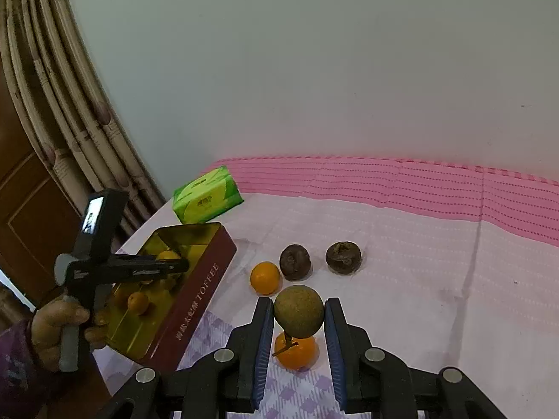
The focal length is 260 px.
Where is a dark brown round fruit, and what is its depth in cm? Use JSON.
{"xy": [296, 263], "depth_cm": 31.1}
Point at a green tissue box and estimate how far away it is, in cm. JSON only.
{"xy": [211, 194], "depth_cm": 47.7}
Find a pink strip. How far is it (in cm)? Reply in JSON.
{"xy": [487, 188], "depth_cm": 32.0}
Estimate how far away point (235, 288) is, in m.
0.34
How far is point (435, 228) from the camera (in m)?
0.31
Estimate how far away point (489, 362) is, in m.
0.17
